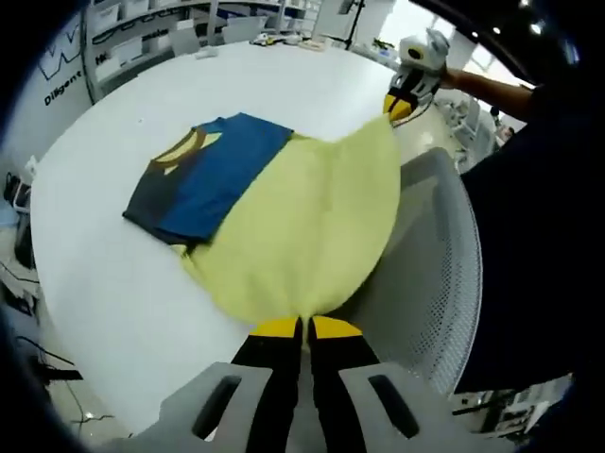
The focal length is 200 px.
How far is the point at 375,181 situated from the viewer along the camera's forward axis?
17.2cm

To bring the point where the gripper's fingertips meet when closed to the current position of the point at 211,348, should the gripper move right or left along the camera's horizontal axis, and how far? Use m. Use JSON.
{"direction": "left", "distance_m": 0.111}

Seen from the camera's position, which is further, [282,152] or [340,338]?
[282,152]

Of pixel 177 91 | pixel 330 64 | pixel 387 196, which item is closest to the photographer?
pixel 387 196

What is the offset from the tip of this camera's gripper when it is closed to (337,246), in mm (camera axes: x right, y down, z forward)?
(25, -35, 22)

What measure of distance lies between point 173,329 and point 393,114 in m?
0.435

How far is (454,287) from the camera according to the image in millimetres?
151

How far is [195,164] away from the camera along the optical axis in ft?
0.998

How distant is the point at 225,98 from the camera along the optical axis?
0.439 metres

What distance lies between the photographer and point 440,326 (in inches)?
5.42

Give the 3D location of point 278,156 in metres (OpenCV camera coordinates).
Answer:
(-0.051, -0.126, 0.346)

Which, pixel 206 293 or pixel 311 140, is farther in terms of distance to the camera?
pixel 311 140

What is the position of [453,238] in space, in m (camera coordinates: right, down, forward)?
(0.167, 0.014, 0.184)

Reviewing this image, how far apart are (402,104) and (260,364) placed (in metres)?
0.354

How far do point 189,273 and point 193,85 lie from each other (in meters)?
0.630

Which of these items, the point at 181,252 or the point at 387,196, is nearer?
the point at 387,196

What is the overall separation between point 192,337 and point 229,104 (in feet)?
1.685

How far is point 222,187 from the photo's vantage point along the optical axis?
292mm

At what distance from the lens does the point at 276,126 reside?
38.9 centimetres

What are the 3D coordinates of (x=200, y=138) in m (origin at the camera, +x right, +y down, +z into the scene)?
(-0.214, -0.178, 0.338)

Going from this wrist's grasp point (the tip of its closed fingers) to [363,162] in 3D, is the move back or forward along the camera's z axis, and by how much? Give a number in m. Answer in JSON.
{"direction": "forward", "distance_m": 0.064}

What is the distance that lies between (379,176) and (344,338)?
0.144 m

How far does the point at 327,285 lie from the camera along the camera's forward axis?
0.422 ft

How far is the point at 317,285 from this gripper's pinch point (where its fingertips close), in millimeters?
16

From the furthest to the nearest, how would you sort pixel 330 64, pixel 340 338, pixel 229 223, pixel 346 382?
pixel 330 64
pixel 229 223
pixel 340 338
pixel 346 382

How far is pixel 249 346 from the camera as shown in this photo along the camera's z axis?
76mm

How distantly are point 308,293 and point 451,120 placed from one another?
16.150ft
